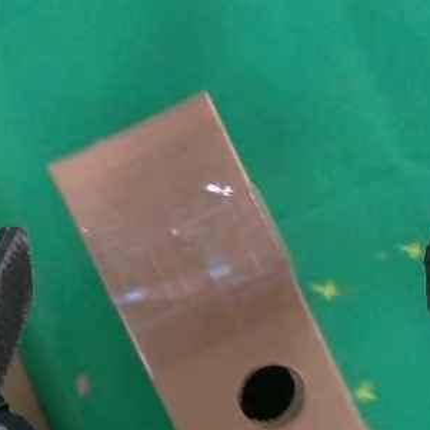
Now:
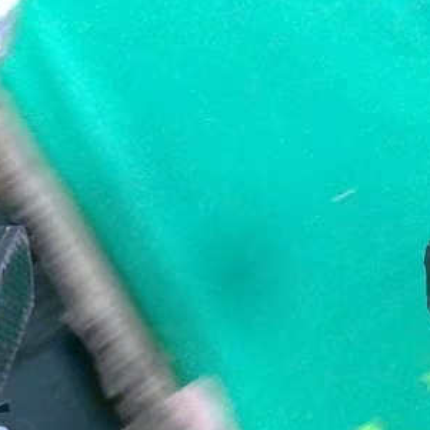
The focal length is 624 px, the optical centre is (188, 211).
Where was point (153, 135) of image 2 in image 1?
[14, 48]
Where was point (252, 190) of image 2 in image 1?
[105, 120]
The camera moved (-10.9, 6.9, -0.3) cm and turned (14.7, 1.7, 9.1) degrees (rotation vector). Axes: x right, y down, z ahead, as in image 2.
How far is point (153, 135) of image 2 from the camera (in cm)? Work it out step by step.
Same point in image 1: (14, 48)
Lens distortion: small
With the camera's turn undone = (14, 48) rotated by (-14.7, -1.7, -9.1) degrees = (-12, 240)
Shift in x = -12 − 153 = -165 px
Pixels from centre = -12 − 188 = -200 px
Depth = (focal length × move right − pixels from centre × move ahead) / shift = (624 × (-10.9) − (-200) × (-0.3)) / (-165) = (-6801.6 − 60) / (-165) = -6861.6 / (-165) = 41.6 cm
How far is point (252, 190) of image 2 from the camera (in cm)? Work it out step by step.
Same point in image 1: (105, 120)
Lens distortion: small
With the camera's turn undone = (105, 120) rotated by (-14.7, -1.7, -9.1) degrees = (86, 296)
Shift in x = 86 − 252 = -166 px
Pixels from centre = 86 − 188 = -102 px
Depth = (focal length × move right − pixels from centre × move ahead) / shift = (624 × (-10.9) − (-102) × (-0.3)) / (-166) = (-6801.6 − 30.6) / (-166) = -6832.2 / (-166) = 41.2 cm
